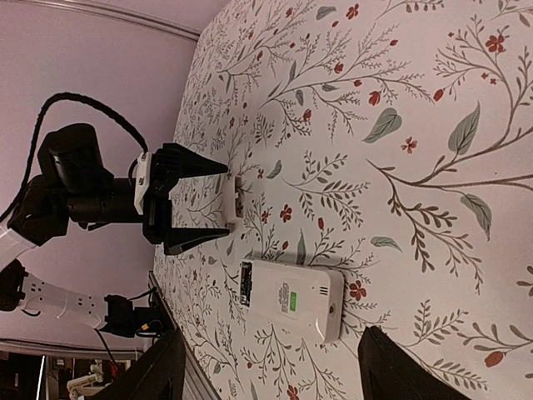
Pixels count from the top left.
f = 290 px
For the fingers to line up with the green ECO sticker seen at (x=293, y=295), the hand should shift 1.9 cm right.
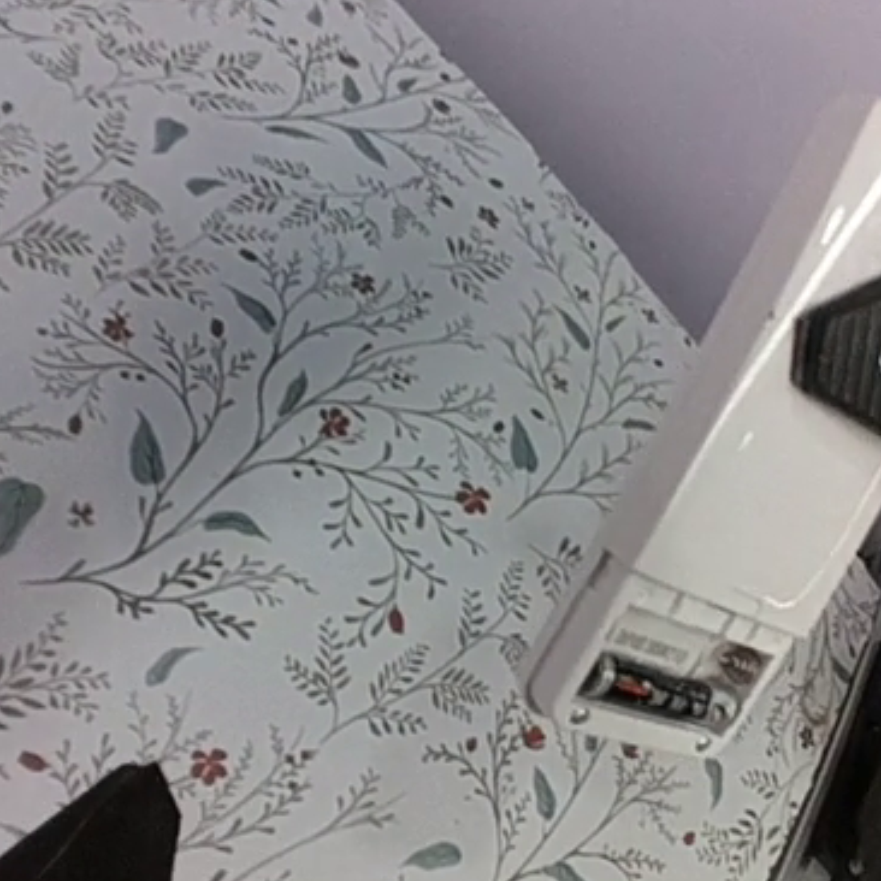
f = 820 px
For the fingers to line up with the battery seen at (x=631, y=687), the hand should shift 2.2 cm right.
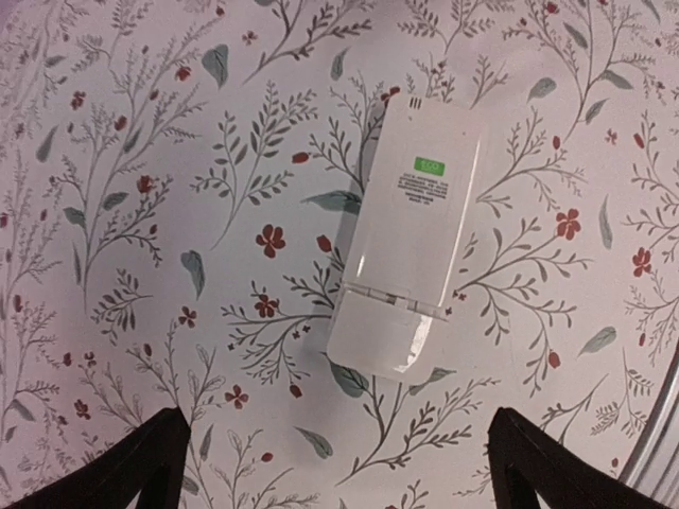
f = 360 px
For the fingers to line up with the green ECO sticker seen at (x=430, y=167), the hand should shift 4.5 cm right.
